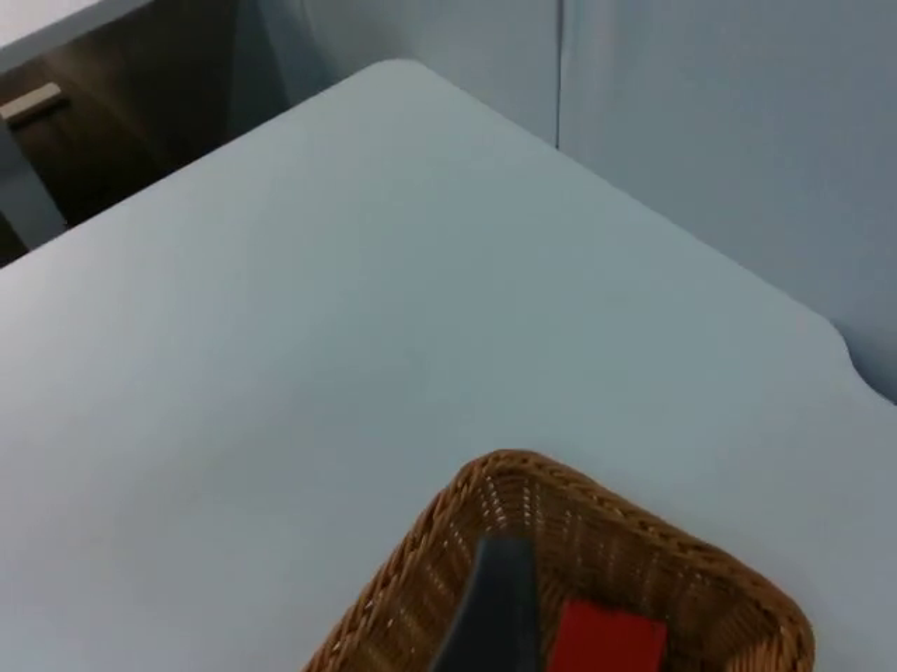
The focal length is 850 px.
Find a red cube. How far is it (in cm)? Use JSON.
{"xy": [604, 641], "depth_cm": 41.0}
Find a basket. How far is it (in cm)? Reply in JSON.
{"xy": [422, 560], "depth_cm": 44.2}
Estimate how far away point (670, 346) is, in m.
0.590
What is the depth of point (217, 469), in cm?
56.0
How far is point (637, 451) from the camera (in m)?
0.542
